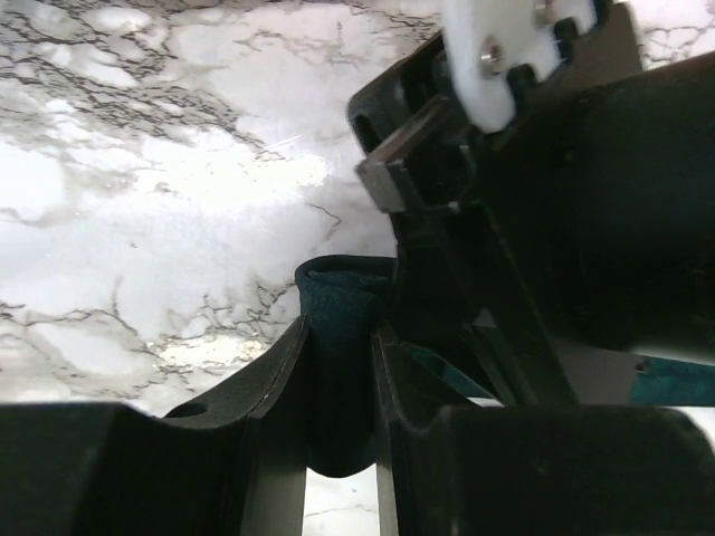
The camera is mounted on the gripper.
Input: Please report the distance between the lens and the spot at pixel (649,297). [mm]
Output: The camera is 70 millimetres from the spot at pixel (649,297).
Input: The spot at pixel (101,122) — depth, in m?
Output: The spot at pixel (101,122) sits about 0.185 metres away.
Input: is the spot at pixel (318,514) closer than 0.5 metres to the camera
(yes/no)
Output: Yes
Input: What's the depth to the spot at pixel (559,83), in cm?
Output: Around 7.6 centimetres.
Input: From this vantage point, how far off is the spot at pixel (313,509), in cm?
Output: It's about 22.1 centimetres away.
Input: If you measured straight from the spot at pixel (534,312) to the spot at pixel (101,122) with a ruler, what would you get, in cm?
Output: Looks like 19.3 centimetres.
